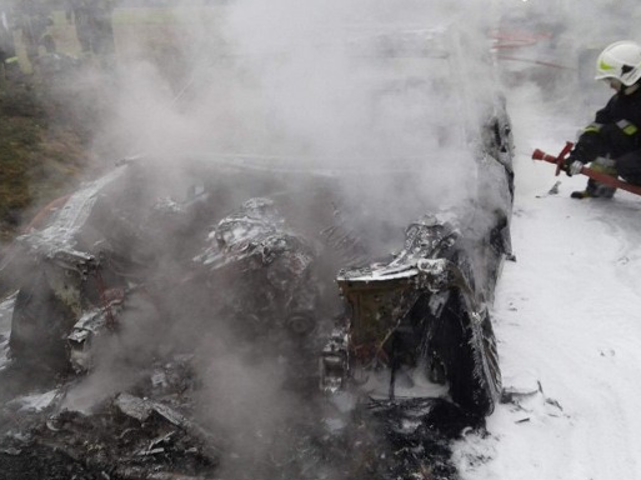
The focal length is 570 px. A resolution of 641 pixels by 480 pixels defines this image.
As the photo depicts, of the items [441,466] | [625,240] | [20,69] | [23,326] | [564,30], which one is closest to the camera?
[441,466]

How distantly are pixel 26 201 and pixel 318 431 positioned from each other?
5.16 meters

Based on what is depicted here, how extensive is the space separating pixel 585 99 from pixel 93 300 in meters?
9.33

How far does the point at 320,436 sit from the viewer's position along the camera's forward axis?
3087 millimetres

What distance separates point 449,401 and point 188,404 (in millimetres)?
1488

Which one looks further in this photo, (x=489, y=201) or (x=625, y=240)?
(x=625, y=240)

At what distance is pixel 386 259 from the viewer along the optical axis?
293cm

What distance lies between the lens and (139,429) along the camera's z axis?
10.1 feet

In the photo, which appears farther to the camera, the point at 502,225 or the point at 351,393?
the point at 502,225

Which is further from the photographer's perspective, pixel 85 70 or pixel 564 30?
pixel 564 30

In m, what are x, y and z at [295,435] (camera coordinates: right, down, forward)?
(-0.14, 1.07, 3.10)

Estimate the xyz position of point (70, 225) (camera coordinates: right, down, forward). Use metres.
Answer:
(-1.57, -0.09, 3.53)

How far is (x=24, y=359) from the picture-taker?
3.62m

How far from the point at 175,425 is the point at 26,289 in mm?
1305

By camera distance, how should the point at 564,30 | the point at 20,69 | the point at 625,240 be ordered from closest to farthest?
the point at 625,240
the point at 20,69
the point at 564,30

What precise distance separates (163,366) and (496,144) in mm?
3042

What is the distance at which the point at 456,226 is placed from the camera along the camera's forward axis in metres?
3.21

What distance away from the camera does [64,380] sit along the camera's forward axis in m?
3.54

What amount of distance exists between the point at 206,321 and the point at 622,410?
2456 millimetres

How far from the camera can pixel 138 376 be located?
3440 mm

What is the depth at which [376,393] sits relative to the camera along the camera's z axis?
129 inches

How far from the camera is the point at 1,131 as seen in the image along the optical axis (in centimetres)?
760

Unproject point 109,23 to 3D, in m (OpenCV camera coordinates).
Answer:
(-3.74, -3.83, 10.08)
